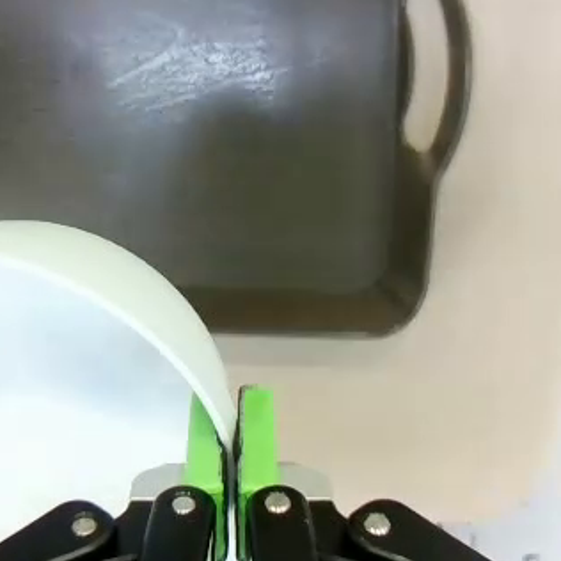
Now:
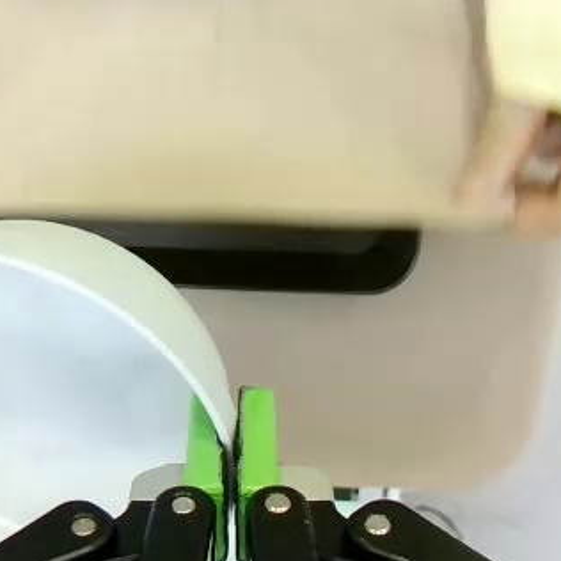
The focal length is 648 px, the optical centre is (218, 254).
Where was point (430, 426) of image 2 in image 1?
[434, 466]
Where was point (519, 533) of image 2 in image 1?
[527, 509]
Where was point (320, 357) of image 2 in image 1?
[315, 398]
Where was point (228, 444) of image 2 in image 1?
on the gripper
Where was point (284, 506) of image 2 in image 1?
on the gripper
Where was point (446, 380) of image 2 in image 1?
[452, 420]
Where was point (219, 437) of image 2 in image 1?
on the gripper
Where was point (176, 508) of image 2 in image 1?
on the gripper
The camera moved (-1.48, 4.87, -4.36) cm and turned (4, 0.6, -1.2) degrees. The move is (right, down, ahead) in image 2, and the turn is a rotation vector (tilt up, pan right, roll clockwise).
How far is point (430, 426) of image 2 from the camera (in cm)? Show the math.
Match in image 1: (434, 466)
Lens distortion: too large to triangulate
Depth ≈ 43.7 cm
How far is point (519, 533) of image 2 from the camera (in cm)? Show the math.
Match in image 1: (527, 509)
Lens distortion: too large to triangulate
Depth ≈ 145.9 cm
